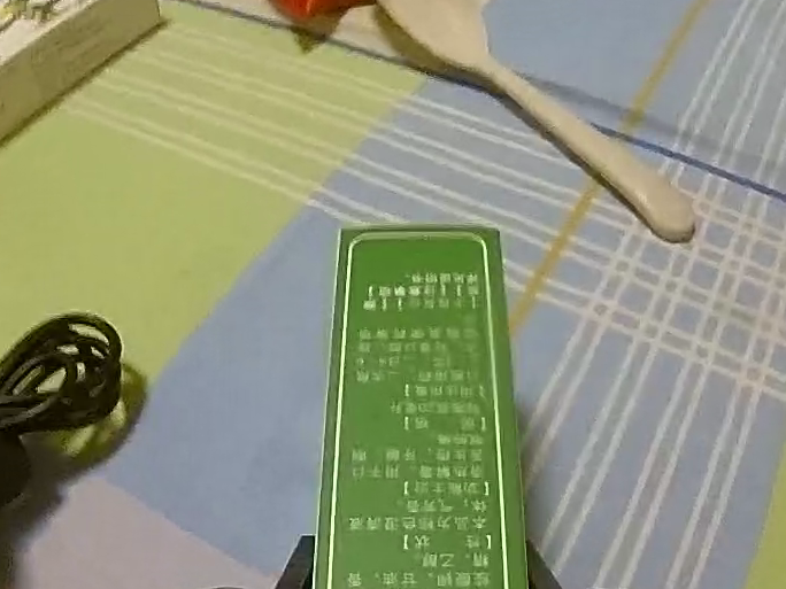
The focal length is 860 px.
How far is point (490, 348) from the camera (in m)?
0.129
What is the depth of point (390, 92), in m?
0.273
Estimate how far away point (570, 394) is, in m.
0.205
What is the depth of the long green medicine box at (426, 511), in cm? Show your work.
Physical size ≈ 2.7 cm
Endpoints: (318, 509), (525, 514)
Apparent size = √((525 − 318)² + (514 − 509)²) = 207 px
Distance = focal length × physical size ÷ apparent size = 860 × 2.7 ÷ 207 = 11.2 cm
